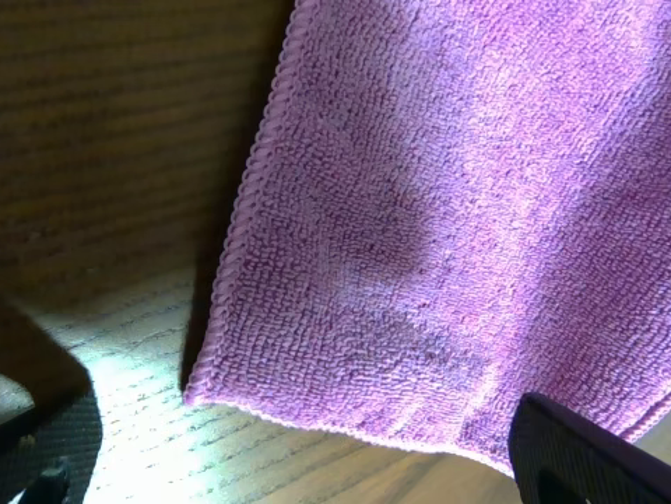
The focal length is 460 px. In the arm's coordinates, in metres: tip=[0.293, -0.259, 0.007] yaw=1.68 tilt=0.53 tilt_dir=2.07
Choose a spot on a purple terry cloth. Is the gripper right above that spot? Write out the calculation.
Purple terry cloth: at (482, 254)
Spot straight below the gripper: (262, 378)
Error right in the picture ≈ 0.073 m
Error up in the picture ≈ 0.022 m
Picture right, in the arm's axes = (cos(yaw), sin(yaw)) = (cos(1.68), sin(1.68)) = (-0.109, 0.994)
Picture up, in the arm's axes = (-sin(yaw), cos(yaw)) = (-0.994, -0.109)
Move = error right × picture right + error up × picture up = 0.073 × (-0.109, 0.994) + 0.022 × (-0.994, -0.109) = (-0.030, 0.070) m
New position = tip + move = (0.293, -0.259) + (-0.030, 0.070) = (0.263, -0.189) m
Distance to move = √((-0.030)² + 0.070²) = 0.076 m
Lined up (within 0.02 m)? 0.076 ≥ 0.02, so no
